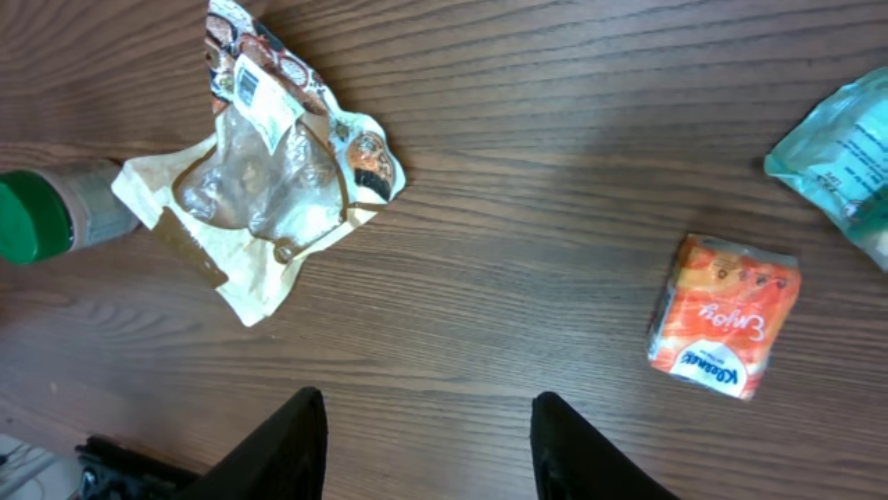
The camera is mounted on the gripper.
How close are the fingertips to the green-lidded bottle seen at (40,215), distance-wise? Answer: Distance is 360 millimeters.
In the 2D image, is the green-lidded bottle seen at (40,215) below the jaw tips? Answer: No.
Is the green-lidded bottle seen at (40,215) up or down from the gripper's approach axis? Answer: Go down.
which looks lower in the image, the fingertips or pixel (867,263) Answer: In the image, the fingertips appear lower than pixel (867,263).
